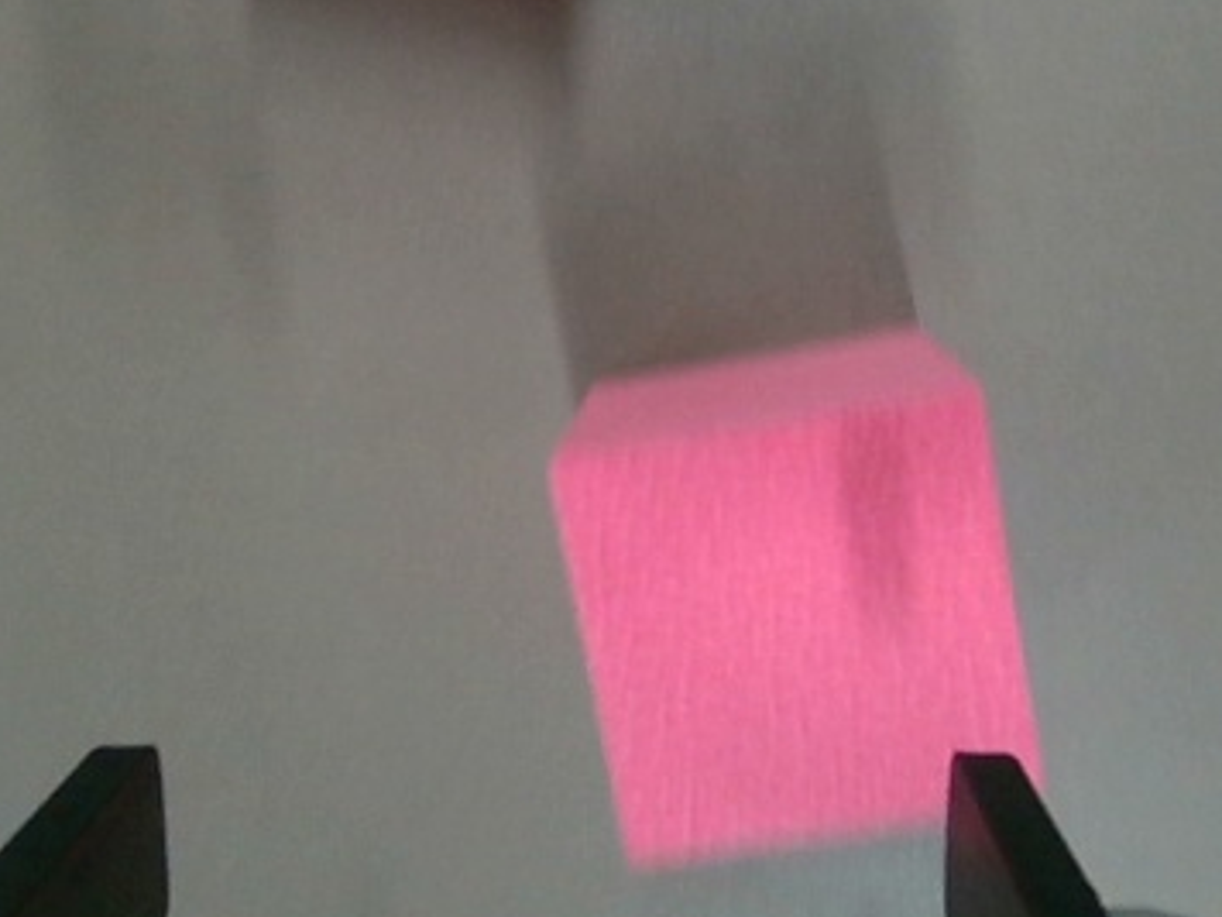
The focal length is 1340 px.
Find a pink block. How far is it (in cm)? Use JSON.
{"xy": [777, 516], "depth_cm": 18.2}
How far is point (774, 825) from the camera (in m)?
0.188
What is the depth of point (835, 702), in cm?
18.5
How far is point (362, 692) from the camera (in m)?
0.254
